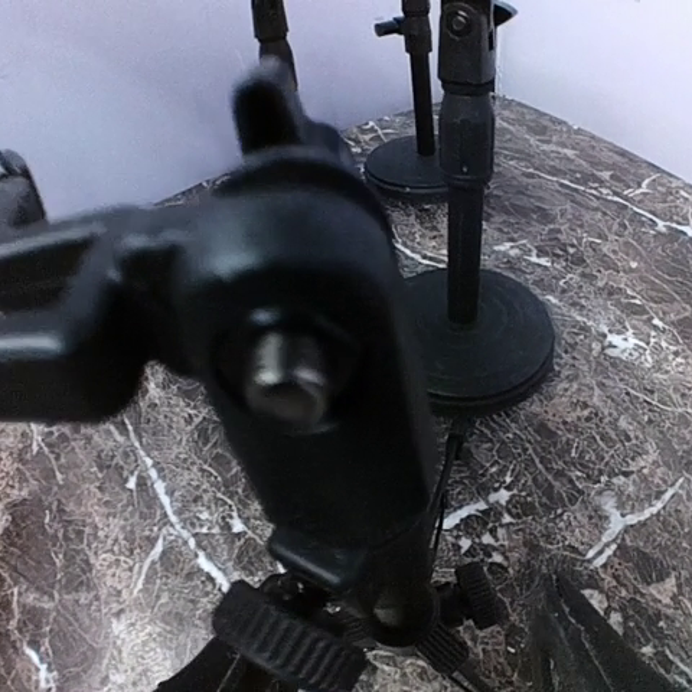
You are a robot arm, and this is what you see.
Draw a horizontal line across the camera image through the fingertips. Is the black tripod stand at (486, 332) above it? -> Yes
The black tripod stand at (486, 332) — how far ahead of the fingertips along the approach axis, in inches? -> Approximately 7.3 inches
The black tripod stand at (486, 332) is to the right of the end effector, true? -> Yes
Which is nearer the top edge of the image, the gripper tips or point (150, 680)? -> The gripper tips
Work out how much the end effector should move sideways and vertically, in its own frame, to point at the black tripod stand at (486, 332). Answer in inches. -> Right by 1.5 inches and down by 0.9 inches
